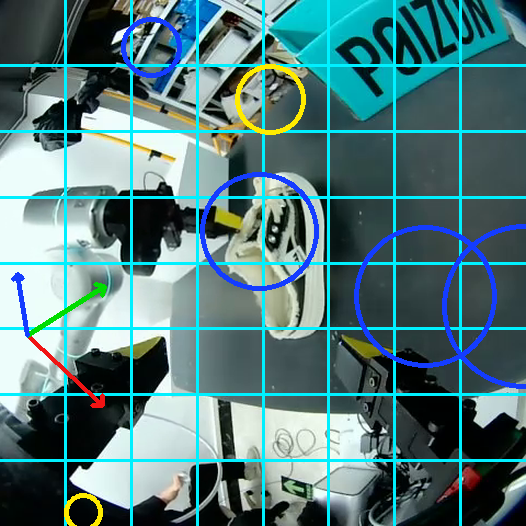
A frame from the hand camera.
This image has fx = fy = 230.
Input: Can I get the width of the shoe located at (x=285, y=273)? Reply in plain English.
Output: I'd estimate 5.4 inches.
